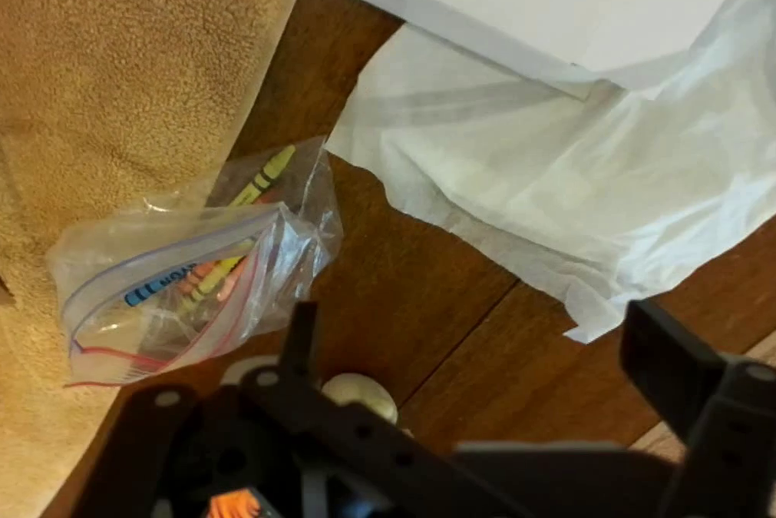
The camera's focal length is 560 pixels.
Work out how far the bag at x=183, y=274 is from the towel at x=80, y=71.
4.2 in.

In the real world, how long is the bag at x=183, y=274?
5.3 in.

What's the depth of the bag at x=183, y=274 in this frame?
9.4 in.

